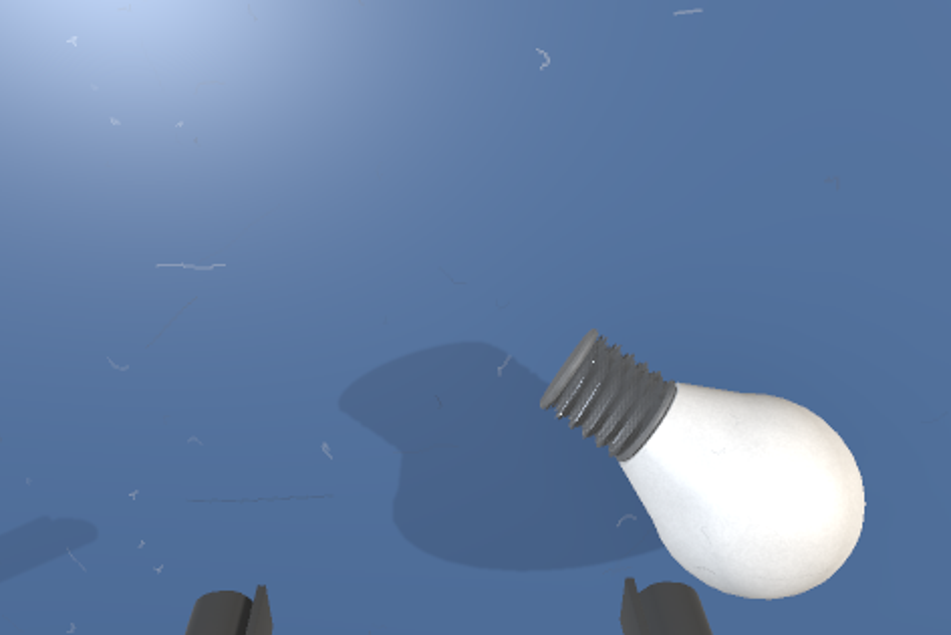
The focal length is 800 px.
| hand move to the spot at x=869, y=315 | right: 112 millimetres; up: 9 millimetres; forward: 86 millimetres |
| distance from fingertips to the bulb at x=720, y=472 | 80 millimetres |
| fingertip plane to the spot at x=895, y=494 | 70 millimetres |
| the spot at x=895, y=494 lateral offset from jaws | right: 125 millimetres |
